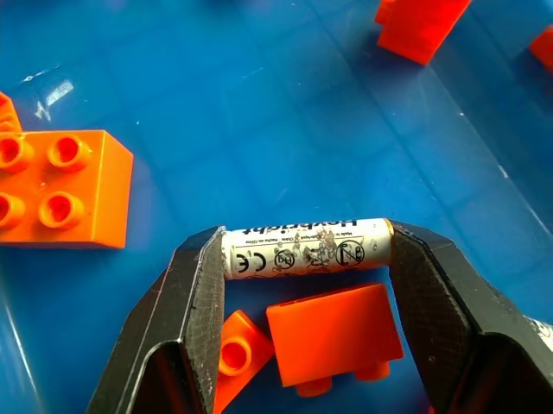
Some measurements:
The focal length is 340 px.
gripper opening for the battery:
1.4 centimetres
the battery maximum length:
4.8 centimetres
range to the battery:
9.6 centimetres
